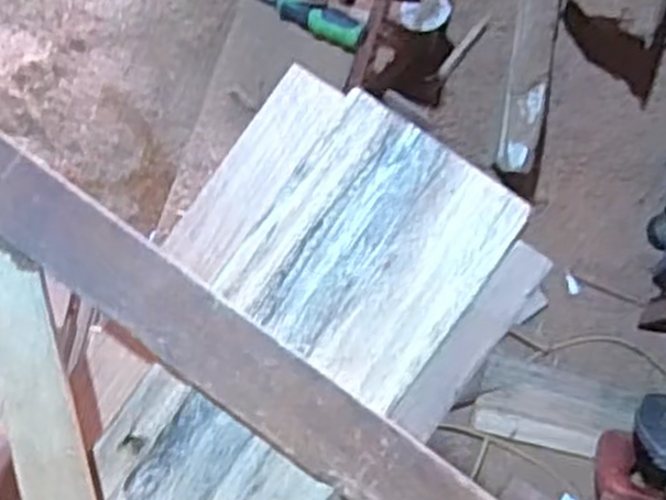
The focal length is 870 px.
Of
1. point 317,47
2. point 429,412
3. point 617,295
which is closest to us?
point 429,412

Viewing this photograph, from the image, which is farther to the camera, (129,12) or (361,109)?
(129,12)

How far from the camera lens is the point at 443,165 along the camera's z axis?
0.400 m

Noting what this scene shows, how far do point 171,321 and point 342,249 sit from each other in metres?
0.084

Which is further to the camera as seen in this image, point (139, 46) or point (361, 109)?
point (139, 46)

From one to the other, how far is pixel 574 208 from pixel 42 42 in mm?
793

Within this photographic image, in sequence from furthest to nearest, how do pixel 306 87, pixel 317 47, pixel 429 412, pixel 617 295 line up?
pixel 617 295 → pixel 317 47 → pixel 306 87 → pixel 429 412

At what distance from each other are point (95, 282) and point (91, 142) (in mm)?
917

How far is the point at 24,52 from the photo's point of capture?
1.277 meters

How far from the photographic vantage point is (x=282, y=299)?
0.398 meters

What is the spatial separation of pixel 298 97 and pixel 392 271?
0.110 m

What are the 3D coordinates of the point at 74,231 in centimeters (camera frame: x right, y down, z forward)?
(-11.9, -0.8, 39.6)

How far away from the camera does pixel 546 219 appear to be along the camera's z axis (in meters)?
1.186

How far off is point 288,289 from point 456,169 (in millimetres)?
93

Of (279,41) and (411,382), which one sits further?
(279,41)

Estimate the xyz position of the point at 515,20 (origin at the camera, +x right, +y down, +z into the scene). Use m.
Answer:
(0.213, -0.268, 1.045)

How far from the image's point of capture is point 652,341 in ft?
3.905

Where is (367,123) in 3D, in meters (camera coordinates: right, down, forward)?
(0.016, -0.059, 0.415)

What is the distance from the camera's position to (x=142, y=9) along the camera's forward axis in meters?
1.262

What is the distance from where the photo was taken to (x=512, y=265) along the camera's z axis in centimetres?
39.2

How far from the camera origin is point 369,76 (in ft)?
3.354

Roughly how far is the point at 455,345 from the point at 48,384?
18.6cm

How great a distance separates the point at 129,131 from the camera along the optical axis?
1.256 m
